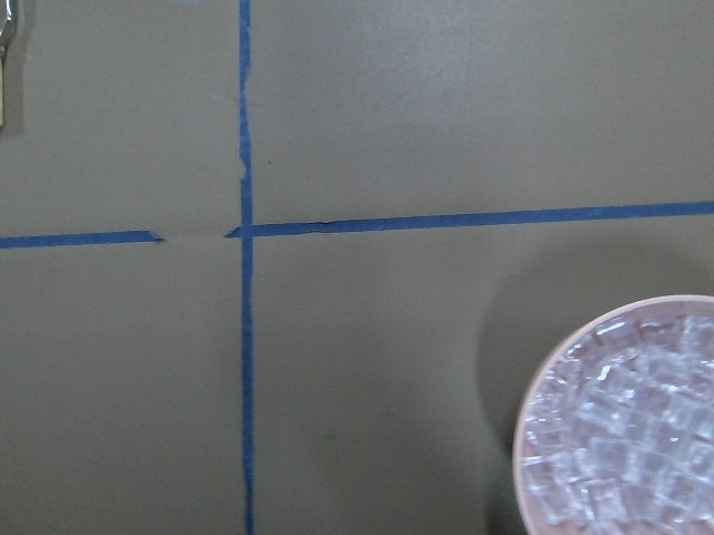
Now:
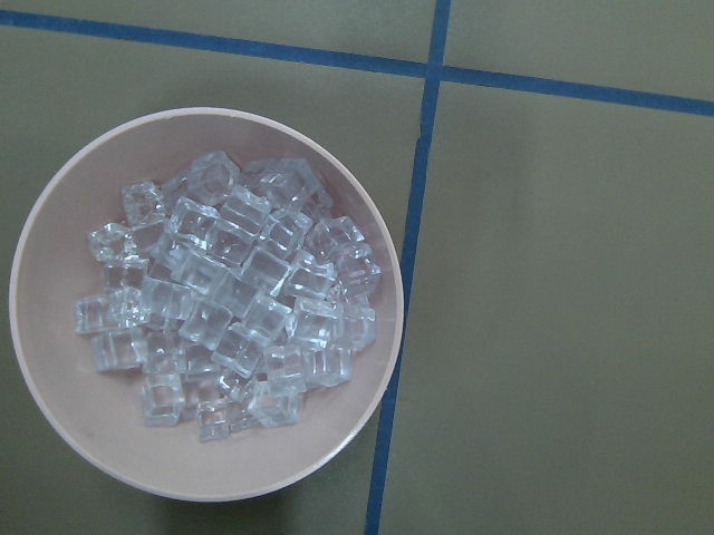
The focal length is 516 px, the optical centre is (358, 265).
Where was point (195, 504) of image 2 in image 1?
out of view
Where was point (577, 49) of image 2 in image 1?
out of view
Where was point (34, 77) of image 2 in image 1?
[407, 269]
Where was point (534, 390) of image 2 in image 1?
out of view
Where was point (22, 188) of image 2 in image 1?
[411, 364]
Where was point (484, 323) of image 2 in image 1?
out of view
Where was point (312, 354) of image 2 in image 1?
out of view
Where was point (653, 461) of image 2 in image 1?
out of view
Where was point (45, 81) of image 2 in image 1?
[417, 271]
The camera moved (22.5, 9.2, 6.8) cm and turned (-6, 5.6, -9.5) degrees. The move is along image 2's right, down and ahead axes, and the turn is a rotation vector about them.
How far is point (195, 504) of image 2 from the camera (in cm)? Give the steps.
Same point in image 1: out of view, so can't triangulate
Estimated depth ≈ 36.5 cm
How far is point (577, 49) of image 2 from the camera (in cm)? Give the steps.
Same point in image 1: out of view, so can't triangulate
Estimated depth ≈ 35.0 cm
